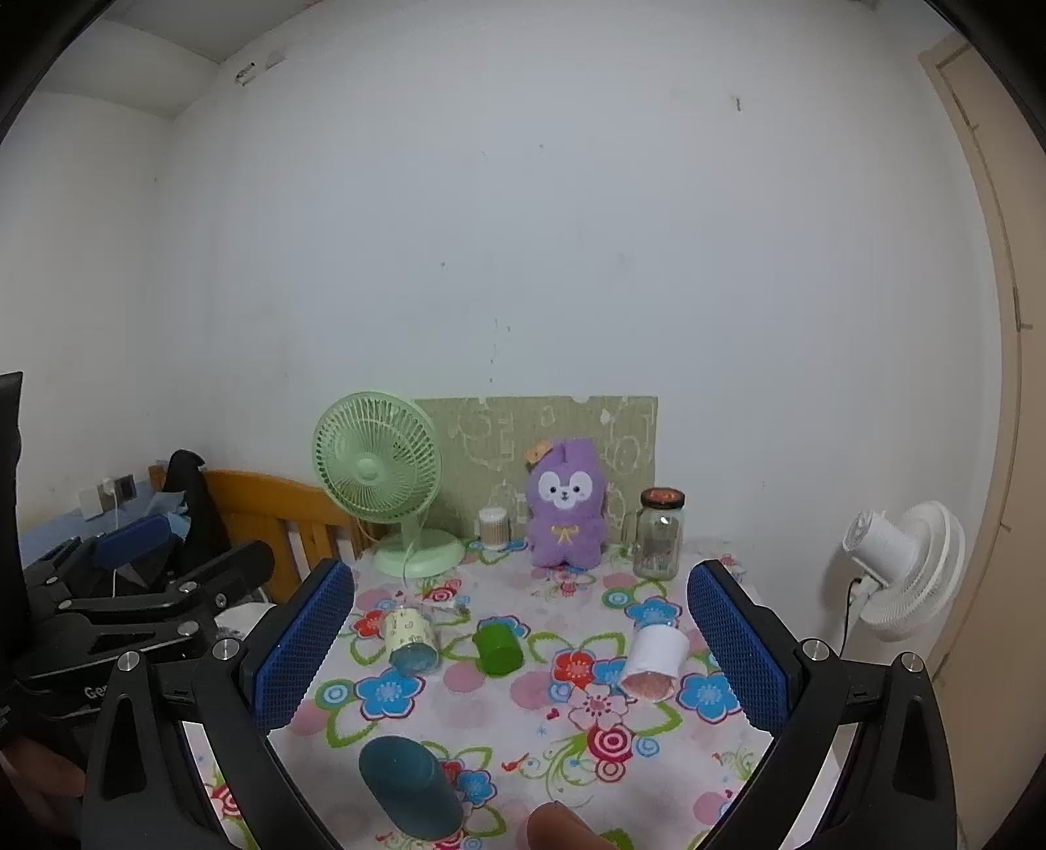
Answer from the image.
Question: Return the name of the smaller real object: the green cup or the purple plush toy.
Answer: the green cup

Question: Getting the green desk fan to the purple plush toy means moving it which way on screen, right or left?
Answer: right

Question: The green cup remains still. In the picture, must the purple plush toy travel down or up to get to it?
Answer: down

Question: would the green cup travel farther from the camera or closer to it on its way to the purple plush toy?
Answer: farther

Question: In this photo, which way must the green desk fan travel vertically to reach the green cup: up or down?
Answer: down

